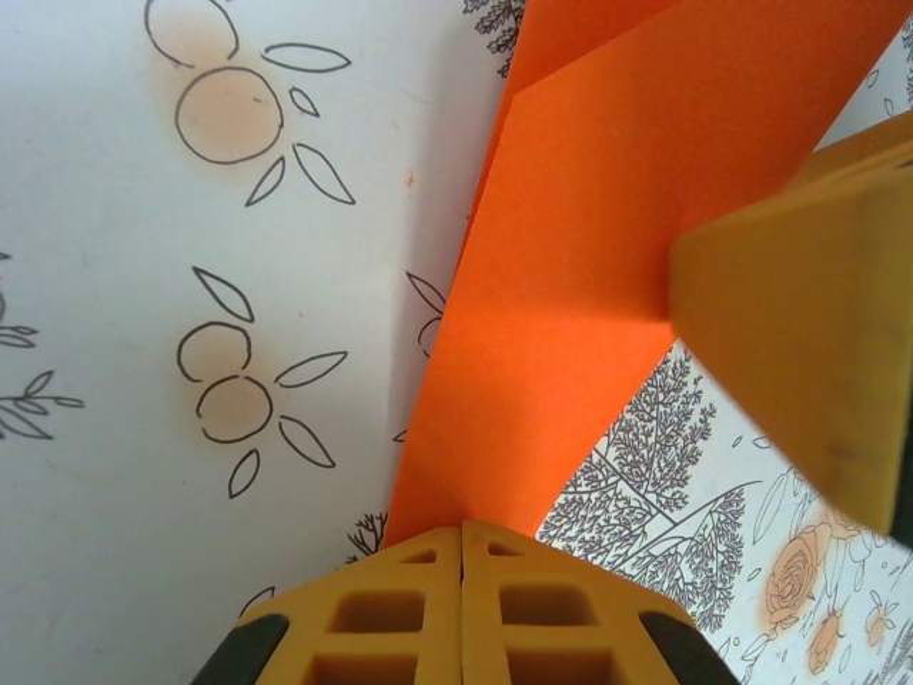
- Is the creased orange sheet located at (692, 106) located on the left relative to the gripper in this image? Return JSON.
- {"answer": false}
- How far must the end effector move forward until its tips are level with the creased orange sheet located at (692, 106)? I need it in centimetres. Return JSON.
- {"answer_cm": 1.6}
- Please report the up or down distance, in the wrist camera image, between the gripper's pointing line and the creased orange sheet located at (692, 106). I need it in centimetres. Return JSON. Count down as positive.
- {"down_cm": -6.8}
